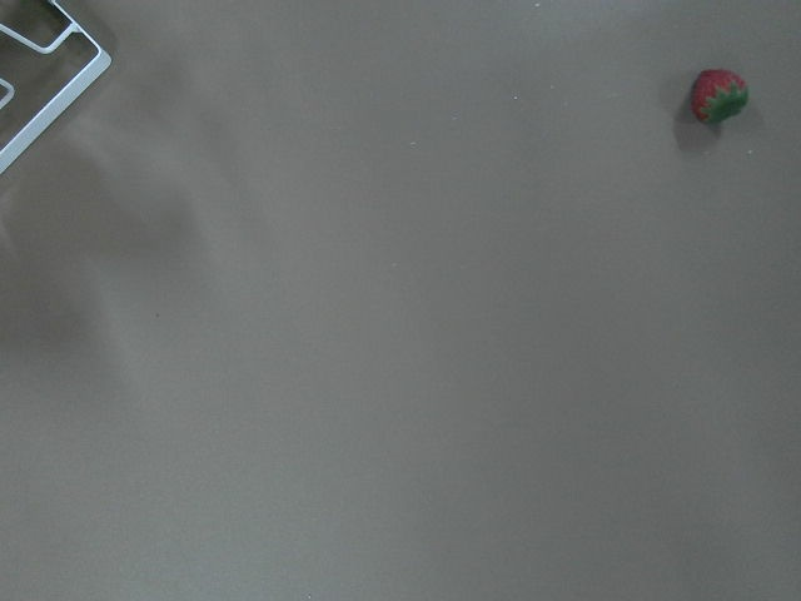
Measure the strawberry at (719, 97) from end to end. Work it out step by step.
Physical size ≈ 3.2 cm
Edge pixels: (719, 69), (719, 122)
Apparent size = 122 - 69 = 53 px
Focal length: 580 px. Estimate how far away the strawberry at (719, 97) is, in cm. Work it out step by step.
Depth = focal length · physical size / apparent size = 580 · 3.2 / 53 = 35.0 cm
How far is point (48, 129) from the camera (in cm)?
37.6
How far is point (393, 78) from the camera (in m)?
0.382
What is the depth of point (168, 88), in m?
0.378
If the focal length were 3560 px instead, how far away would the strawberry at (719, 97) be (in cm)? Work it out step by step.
Depth = focal length · physical size / apparent size = 3560 · 3.2 / 53 = 214.9 cm
